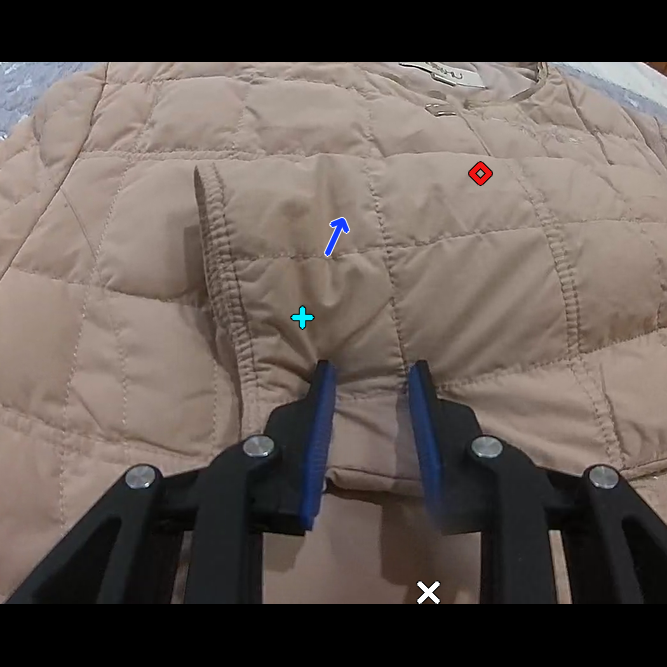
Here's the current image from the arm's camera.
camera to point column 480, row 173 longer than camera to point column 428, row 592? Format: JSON {"answer": true}
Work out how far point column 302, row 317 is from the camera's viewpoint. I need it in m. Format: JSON {"answer_m": 0.108}
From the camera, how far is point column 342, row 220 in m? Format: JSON {"answer_m": 0.111}
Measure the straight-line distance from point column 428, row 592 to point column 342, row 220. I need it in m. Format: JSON {"answer_m": 0.116}
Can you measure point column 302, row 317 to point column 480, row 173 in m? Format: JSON {"answer_m": 0.080}
